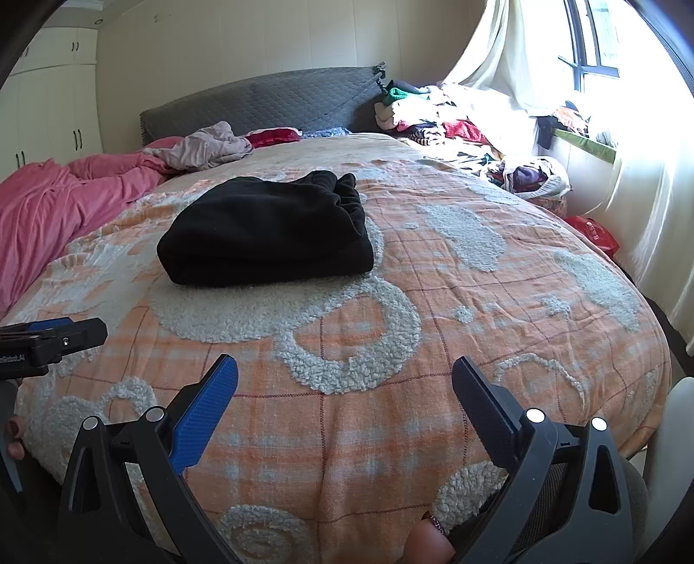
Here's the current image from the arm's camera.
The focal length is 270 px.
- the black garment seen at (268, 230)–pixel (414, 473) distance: 20.1 centimeters
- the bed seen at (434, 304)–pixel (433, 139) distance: 161.4 centimeters
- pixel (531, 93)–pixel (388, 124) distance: 115.0 centimeters
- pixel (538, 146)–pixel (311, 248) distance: 198.5 centimeters
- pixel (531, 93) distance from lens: 116.9 centimeters
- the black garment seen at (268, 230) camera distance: 21.3 centimeters
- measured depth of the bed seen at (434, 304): 19.2 centimeters
